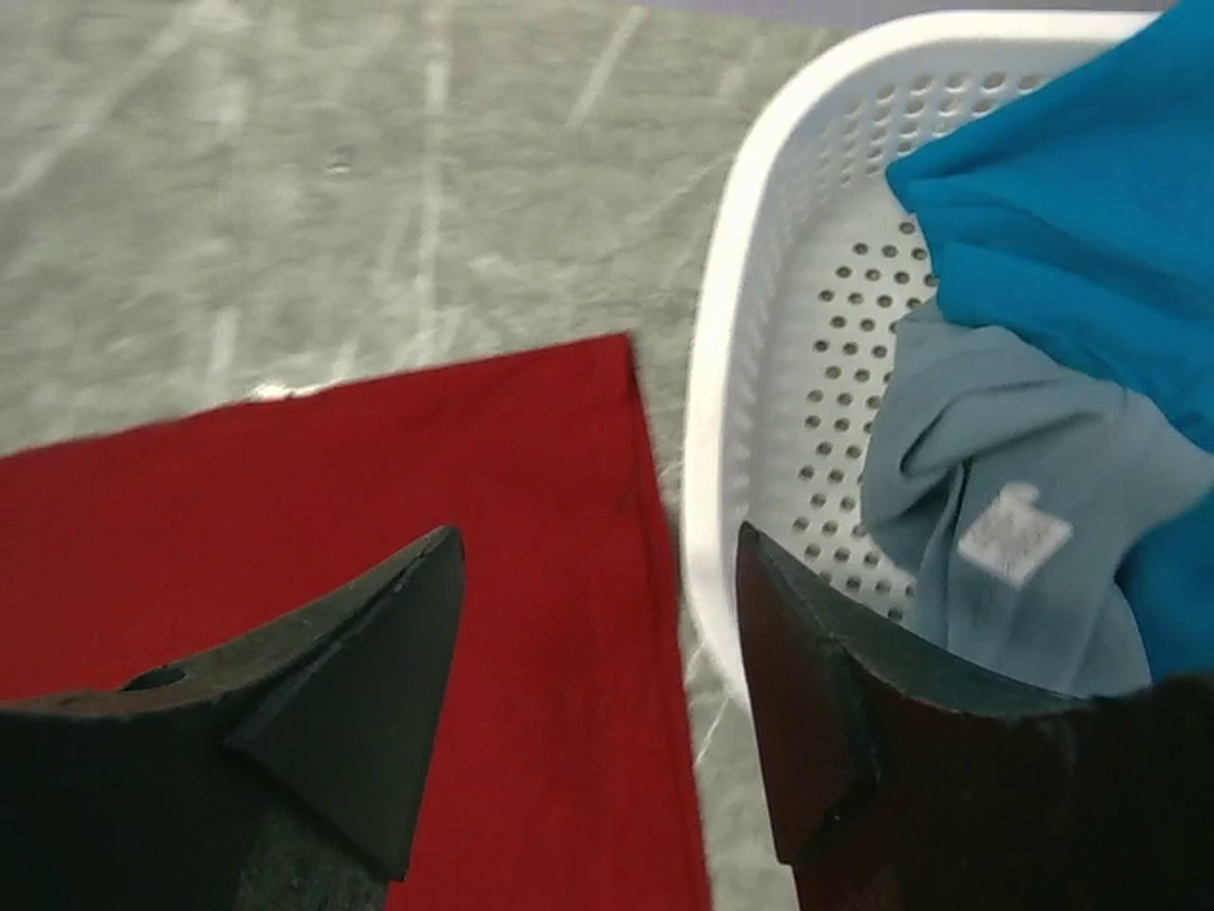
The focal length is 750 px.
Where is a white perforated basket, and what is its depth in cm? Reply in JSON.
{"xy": [816, 266], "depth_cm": 31.1}
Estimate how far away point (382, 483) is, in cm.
32.2
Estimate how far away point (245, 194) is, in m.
0.346
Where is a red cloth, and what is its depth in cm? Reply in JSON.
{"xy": [162, 539], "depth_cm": 33.1}
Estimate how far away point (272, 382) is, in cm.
33.9
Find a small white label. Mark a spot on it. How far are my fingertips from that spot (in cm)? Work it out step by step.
Where the fingertips would meet: pixel (595, 544), depth ~ 14.9 cm
Small white label: pixel (1010, 541), depth ~ 20.8 cm
Ahead = object depth - fingertip depth = 20.8 - 14.9 = 5.9 cm
Right of the fingertips ~ 11.4 cm
Down from the fingertips ~ 0.7 cm
Distance = sqrt(ahead**2 + right**2 + down**2) = sqrt(5.9**2 + 11.4**2 + 0.7**2) = 12.9 cm
